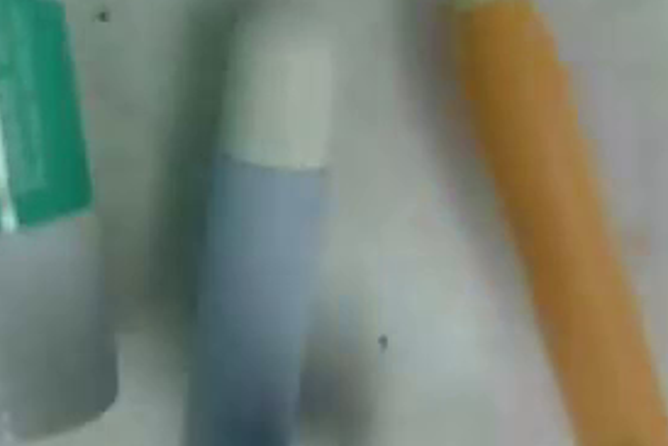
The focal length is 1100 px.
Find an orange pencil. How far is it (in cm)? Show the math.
Position in the image: (561, 215)
Endpoints: (517, 254), (610, 225)
Apparent span = √((610 - 517)² + (254 - 225)²) = 97 px
Physical span ≈ 1.2 cm
Depth = focal length · physical span / apparent span = 1100 · 1.2 / 97 = 13.6 cm
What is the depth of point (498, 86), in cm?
13.1
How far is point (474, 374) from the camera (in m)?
0.149
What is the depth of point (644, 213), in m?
0.143
